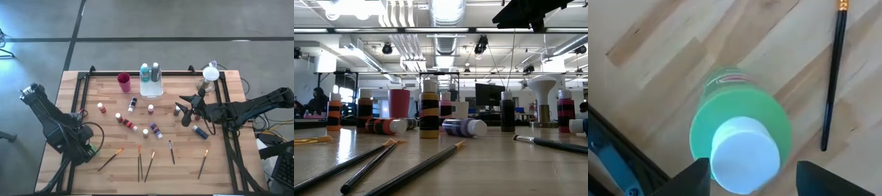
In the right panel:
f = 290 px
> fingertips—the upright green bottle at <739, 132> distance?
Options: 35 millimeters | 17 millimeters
17 millimeters
